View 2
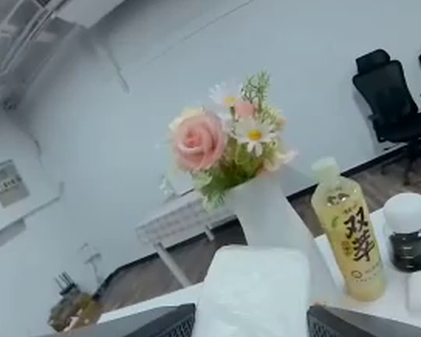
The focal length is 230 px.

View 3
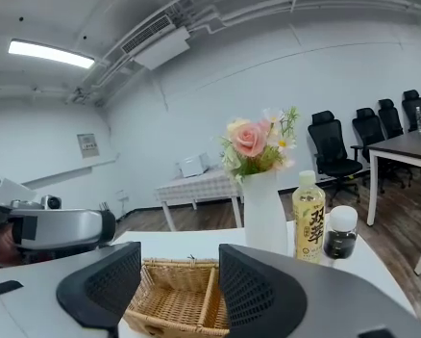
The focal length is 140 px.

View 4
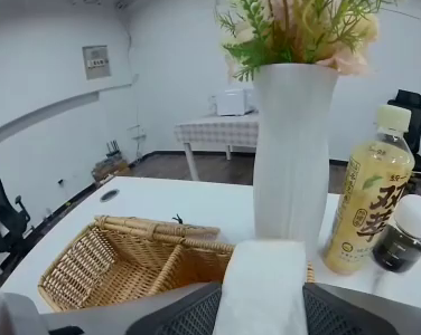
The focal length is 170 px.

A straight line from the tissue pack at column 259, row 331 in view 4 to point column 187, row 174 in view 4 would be 2.4 meters long.
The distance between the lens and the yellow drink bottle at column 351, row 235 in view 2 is 0.2 meters.
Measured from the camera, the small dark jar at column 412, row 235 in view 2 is 0.2 meters away.
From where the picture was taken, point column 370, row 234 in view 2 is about 0.2 meters away.
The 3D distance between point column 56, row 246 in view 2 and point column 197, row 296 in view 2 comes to 3.0 meters.
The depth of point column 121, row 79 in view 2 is 2.6 meters.
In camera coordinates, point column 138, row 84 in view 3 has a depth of 2.6 meters.
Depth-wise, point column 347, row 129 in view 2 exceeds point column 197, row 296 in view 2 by 1.6 meters.
